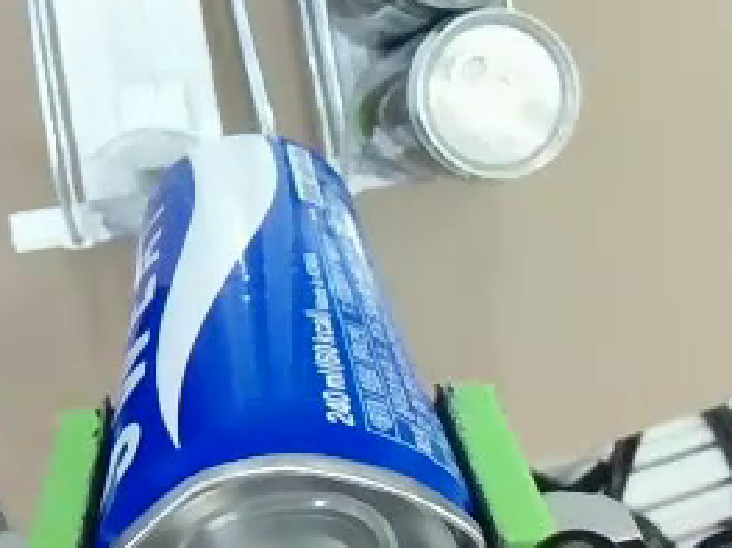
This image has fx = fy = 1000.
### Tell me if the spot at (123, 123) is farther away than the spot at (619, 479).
No

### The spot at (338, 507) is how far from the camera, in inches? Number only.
4.6

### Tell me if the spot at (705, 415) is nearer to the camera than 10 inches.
No

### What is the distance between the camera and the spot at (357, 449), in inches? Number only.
4.7

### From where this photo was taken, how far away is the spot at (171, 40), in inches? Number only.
16.9

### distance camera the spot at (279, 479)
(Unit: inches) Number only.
4.5

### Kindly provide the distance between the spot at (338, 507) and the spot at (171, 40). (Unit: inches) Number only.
13.7

